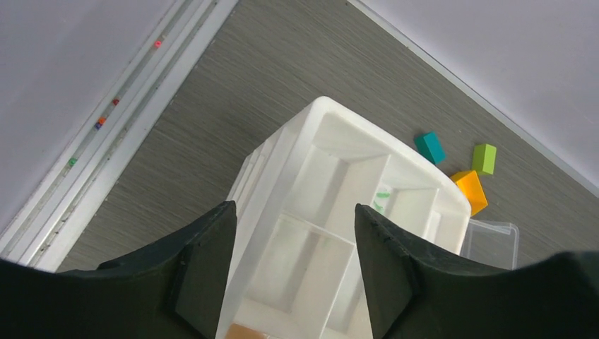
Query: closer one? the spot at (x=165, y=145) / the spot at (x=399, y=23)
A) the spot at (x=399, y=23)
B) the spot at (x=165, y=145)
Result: B) the spot at (x=165, y=145)
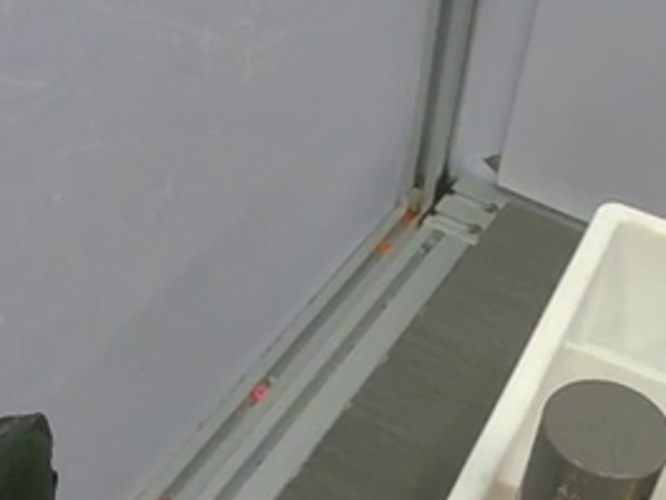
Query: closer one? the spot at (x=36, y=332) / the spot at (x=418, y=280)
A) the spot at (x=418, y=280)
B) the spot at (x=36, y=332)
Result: B) the spot at (x=36, y=332)
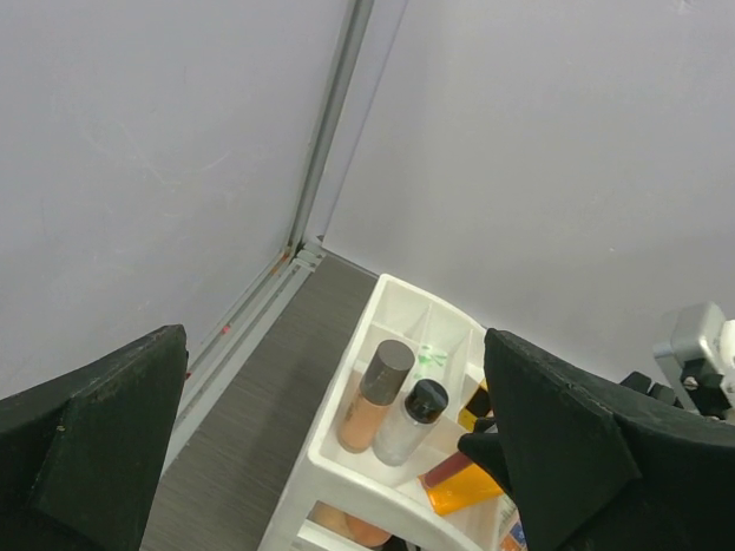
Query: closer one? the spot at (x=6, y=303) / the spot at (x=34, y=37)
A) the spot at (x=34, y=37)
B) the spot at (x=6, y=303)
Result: A) the spot at (x=34, y=37)
